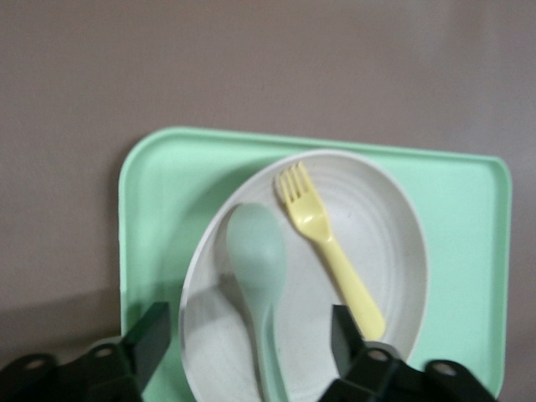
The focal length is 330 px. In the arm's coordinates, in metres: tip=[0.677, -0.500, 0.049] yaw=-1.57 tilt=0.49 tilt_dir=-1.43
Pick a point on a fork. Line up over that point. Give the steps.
Fork: at (304, 204)
Where the gripper would land: (226, 307)
Gap right in the picture ≈ 0.054 m
Gap up in the picture ≈ 0.060 m
Picture right, in the arm's axes = (cos(yaw), sin(yaw)) = (cos(-1.57), sin(-1.57)) = (0.001, -1.000)
Picture up, in the arm's axes = (-sin(yaw), cos(yaw)) = (1.000, 0.001)
Move = gap right · picture right + gap up · picture up = 0.054 · (0.001, -1.000) + 0.060 · (1.000, 0.001) = (0.060, -0.054) m
Target = tip + move = (0.677, -0.500) + (0.060, -0.054) = (0.737, -0.554) m
Length of the move = √(0.060² + (-0.054)²) = 0.081 m
Lined up before moving (within 0.02 m)? 0.081 ≥ 0.02, so no
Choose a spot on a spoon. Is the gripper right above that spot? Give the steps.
Spoon: at (255, 243)
Where the gripper would land: (226, 307)
Gap right in the picture ≈ 0.016 m
Gap up in the picture ≈ 0.039 m
Picture right, in the arm's axes = (cos(yaw), sin(yaw)) = (cos(-1.57), sin(-1.57)) = (0.001, -1.000)
Picture up, in the arm's axes = (-sin(yaw), cos(yaw)) = (1.000, 0.001)
Move = gap right · picture right + gap up · picture up = 0.016 · (0.001, -1.000) + 0.039 · (1.000, 0.001) = (0.039, -0.016) m
Target = tip + move = (0.677, -0.500) + (0.039, -0.016) = (0.716, -0.516) m
Length of the move = √(0.039² + (-0.016)²) = 0.042 m
Lined up (within 0.02 m)? 0.042 ≥ 0.02, so no
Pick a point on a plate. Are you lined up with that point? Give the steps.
Plate: at (373, 217)
Where the gripper would land: (226, 307)
Gap right in the picture ≈ 0.117 m
Gap up in the picture ≈ 0.049 m
Picture right, in the arm's axes = (cos(yaw), sin(yaw)) = (cos(-1.57), sin(-1.57)) = (0.001, -1.000)
Picture up, in the arm's axes = (-sin(yaw), cos(yaw)) = (1.000, 0.001)
Move = gap right · picture right + gap up · picture up = 0.117 · (0.001, -1.000) + 0.049 · (1.000, 0.001) = (0.049, -0.117) m
Target = tip + move = (0.677, -0.500) + (0.049, -0.117) = (0.726, -0.617) m
Length of the move = √(0.049² + (-0.117)²) = 0.127 m
Lined up (within 0.02 m)? 0.127 ≥ 0.02, so no
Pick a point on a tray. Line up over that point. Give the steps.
Tray: at (181, 172)
Where the gripper would land: (226, 307)
Gap right in the picture ≈ -0.022 m
Gap up in the picture ≈ 0.081 m
Picture right, in the arm's axes = (cos(yaw), sin(yaw)) = (cos(-1.57), sin(-1.57)) = (0.001, -1.000)
Picture up, in the arm's axes = (-sin(yaw), cos(yaw)) = (1.000, 0.001)
Move = gap right · picture right + gap up · picture up = -0.022 · (0.001, -1.000) + 0.081 · (1.000, 0.001) = (0.081, 0.022) m
Target = tip + move = (0.677, -0.500) + (0.081, 0.022) = (0.758, -0.478) m
Length of the move = √(0.081² + 0.022²) = 0.084 m
Lined up before moving (within 0.02 m)? 0.084 ≥ 0.02, so no
